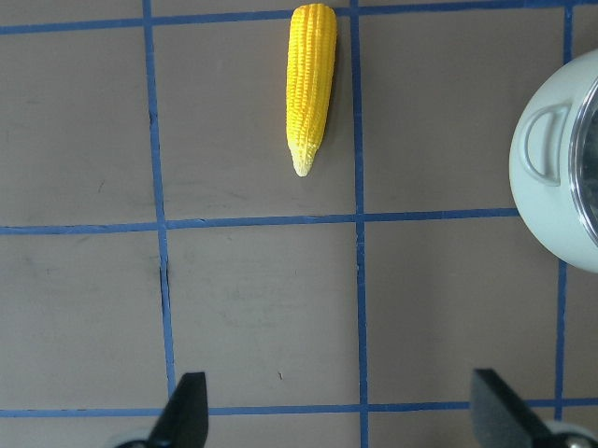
how far away is the corn seen at (312, 85) from pixel (3, 316) -> 47.5 centimetres
How far back from the lens is the corn seen at (312, 85)? -> 46.1 centimetres
Report the depth value at pixel (348, 337). -> 53.0 centimetres
